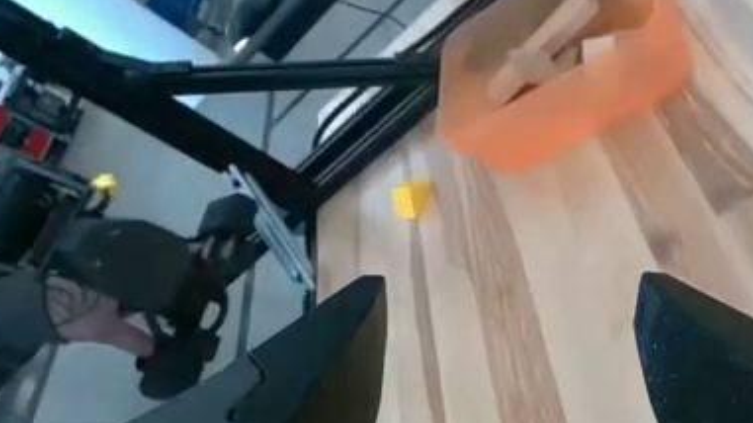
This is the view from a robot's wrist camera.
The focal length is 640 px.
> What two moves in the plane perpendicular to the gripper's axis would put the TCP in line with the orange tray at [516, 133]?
right: 4 centimeters, down: 7 centimeters
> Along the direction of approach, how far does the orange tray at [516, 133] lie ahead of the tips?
approx. 36 centimeters
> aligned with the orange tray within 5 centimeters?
no
